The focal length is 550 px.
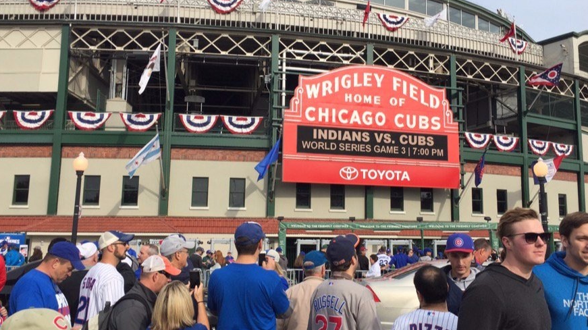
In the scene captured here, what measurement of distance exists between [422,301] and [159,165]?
24991 mm

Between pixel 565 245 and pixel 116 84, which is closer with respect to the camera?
pixel 565 245

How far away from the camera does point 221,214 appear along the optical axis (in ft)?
93.2

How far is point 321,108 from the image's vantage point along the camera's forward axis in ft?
93.4

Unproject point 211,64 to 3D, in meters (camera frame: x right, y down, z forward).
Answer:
(-5.04, -6.16, 33.62)

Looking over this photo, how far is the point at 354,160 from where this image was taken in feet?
93.6

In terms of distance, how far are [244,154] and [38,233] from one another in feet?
35.4

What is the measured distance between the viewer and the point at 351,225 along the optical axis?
25.0 meters

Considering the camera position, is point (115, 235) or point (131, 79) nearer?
point (115, 235)

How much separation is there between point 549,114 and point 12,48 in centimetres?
3265

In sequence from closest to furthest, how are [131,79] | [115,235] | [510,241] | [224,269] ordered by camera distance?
[510,241], [224,269], [115,235], [131,79]

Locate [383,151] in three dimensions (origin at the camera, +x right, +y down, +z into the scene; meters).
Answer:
(4.76, -0.72, 28.95)

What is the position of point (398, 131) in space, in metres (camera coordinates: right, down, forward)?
(5.62, -1.78, 29.29)

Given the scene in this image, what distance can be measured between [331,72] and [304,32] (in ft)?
10.3

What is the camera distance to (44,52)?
94.5 feet

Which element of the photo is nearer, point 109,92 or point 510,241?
point 510,241

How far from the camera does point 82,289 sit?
6817 millimetres

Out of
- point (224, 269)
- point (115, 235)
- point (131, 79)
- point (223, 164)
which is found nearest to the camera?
point (224, 269)

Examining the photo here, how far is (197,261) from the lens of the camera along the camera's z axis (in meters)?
16.4

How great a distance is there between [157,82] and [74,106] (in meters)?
6.74

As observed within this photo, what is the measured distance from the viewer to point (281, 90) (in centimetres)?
2903

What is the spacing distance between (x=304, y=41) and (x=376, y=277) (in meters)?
19.6

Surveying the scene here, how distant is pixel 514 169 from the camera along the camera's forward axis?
3268 cm
